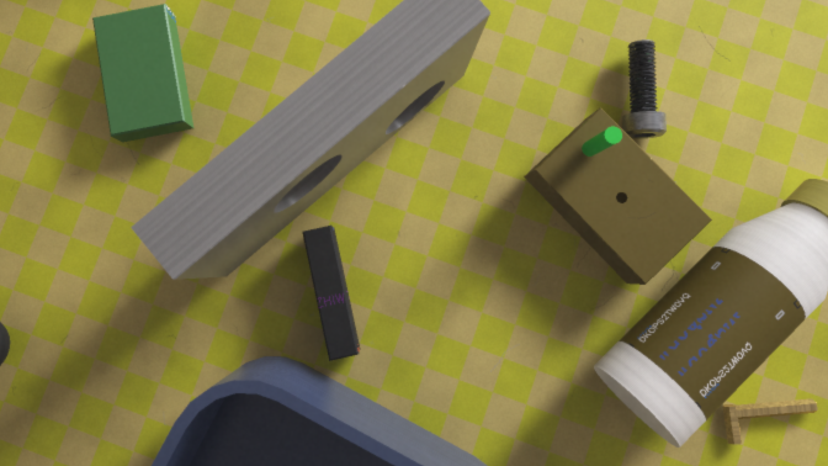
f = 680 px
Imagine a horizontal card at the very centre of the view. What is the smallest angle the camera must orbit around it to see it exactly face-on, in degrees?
4
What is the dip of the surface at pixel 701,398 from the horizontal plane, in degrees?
22
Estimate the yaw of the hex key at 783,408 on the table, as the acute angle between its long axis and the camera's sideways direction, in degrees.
5
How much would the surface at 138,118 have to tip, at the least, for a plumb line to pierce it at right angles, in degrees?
0
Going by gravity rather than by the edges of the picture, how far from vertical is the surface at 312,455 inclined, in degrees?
90
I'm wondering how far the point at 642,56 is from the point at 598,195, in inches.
2.7
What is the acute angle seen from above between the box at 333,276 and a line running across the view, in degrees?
77
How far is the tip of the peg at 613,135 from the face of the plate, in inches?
1.2
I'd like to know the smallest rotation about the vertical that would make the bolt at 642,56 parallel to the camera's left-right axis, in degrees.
90
